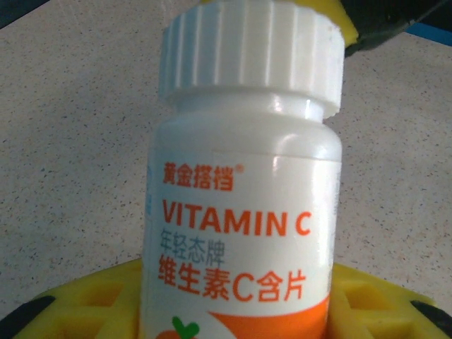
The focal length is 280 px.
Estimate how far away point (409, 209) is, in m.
0.30
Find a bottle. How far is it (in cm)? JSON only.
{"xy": [244, 169], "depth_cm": 4.3}
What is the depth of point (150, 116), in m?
0.35
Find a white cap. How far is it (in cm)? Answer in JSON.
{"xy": [236, 45], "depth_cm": 4.4}
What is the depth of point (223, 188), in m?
0.04
